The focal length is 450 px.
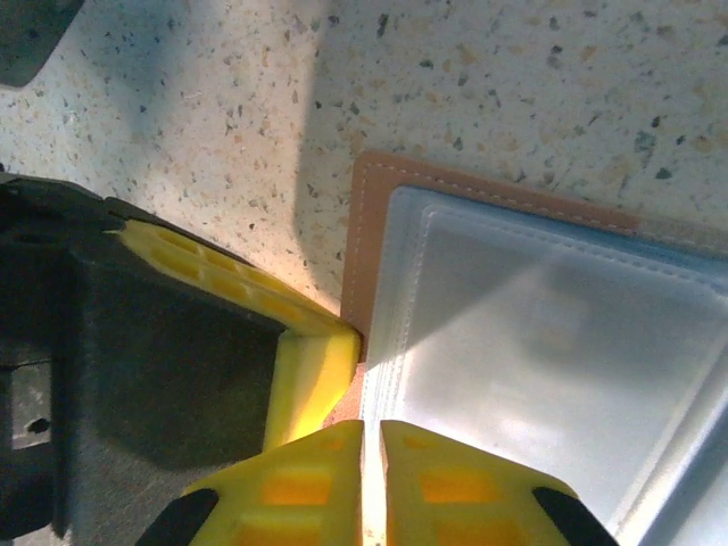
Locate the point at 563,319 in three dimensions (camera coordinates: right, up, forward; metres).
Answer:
(0.034, -0.007, 0.077)

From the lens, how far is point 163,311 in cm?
7.2

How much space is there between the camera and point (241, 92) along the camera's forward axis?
116 mm

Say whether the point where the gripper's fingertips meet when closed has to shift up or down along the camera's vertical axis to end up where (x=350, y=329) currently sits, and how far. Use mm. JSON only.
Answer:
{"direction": "up", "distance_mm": 21}

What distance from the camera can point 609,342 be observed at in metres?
0.074

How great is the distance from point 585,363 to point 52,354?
9.0cm

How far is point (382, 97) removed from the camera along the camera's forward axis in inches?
3.80

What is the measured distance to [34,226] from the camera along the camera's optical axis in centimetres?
7.8

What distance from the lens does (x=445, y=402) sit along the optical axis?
96mm

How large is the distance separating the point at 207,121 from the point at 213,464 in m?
0.091

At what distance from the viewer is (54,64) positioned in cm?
15.4

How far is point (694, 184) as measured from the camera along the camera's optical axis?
74 mm

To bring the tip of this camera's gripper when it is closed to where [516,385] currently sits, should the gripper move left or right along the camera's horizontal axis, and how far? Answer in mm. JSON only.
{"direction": "right", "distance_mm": 28}

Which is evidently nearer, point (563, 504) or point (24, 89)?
point (563, 504)

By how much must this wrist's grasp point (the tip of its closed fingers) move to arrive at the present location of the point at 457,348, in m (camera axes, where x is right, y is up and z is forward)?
(0.017, 0.020, -0.003)

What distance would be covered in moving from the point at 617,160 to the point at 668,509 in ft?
0.213

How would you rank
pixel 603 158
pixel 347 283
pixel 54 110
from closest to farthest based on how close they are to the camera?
1. pixel 603 158
2. pixel 347 283
3. pixel 54 110

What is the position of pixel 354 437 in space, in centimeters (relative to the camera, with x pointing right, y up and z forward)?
(-0.2, -2.9, 8.1)

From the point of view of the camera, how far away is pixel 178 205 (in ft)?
0.476

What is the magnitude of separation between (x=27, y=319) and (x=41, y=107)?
5.55 inches

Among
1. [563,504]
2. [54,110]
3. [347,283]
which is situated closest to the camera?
[563,504]

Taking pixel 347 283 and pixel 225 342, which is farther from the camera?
pixel 347 283

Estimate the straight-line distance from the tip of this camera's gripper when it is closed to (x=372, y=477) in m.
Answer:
0.036

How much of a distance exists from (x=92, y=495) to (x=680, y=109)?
11.8 cm

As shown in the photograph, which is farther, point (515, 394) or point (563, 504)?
point (515, 394)

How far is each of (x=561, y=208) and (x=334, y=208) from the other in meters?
0.053

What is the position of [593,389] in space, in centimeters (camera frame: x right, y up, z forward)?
(4.0, -2.0, 7.8)
